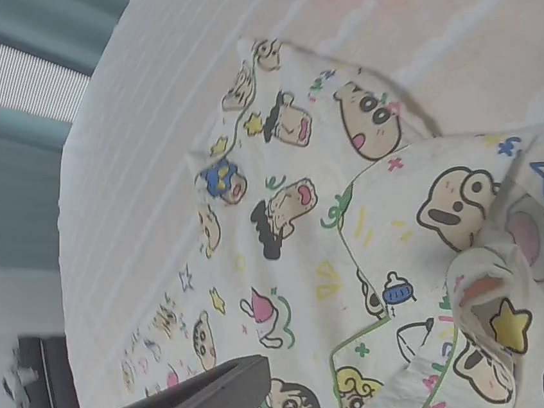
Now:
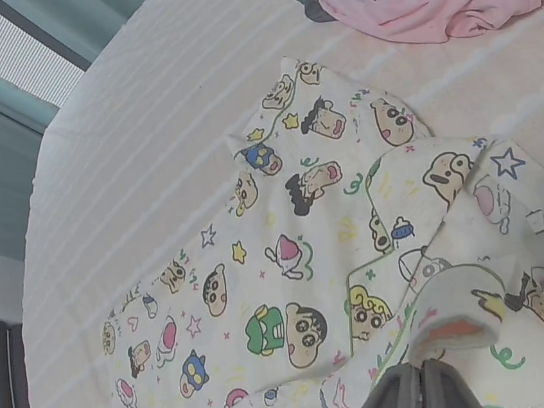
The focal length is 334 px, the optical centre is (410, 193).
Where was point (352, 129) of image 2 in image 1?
[320, 132]
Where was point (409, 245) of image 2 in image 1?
[409, 316]
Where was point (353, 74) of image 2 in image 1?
[321, 47]
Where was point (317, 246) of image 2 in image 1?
[294, 303]
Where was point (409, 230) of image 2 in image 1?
[407, 292]
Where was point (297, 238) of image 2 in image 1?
[270, 292]
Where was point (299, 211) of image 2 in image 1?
[269, 253]
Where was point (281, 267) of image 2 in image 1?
[257, 330]
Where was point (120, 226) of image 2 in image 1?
[120, 254]
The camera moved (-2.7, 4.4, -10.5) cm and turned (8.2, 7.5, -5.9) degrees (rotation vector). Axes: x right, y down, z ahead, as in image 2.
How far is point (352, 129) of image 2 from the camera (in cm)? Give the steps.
Same point in image 1: (320, 132)
Lens distortion: small
Without the rotation = (320, 132) rotated by (-8.2, -7.5, 5.9) degrees = (278, 167)
Disparity in x = 278 - 352 = -74 px
Pixels from centre = 278 - 410 = -132 px
Depth = (focal length * move right - pixels from centre * move ahead) / disparity = (334 * (-2.7) - (-132) * (-10.5)) / (-74) = (-901.8 - 1386) / (-74) = -2287.8 / (-74) = 30.9 cm
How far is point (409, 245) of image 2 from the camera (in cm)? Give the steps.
Same point in image 1: (409, 316)
Lens distortion: small
Without the rotation = (409, 316) rotated by (-8.2, -7.5, 5.9) degrees = (347, 372)
Disparity in y = 372 - 245 = 127 px
Pixels from centre = 372 - 193 = 179 px
Depth = (focal length * move down - pixels from centre * move ahead) / disparity = (334 * 4.4 - 179 * (-10.5)) / 127 = (1469.6 - (-1879.5)) / 127 = 3349.1 / 127 = 26.4 cm
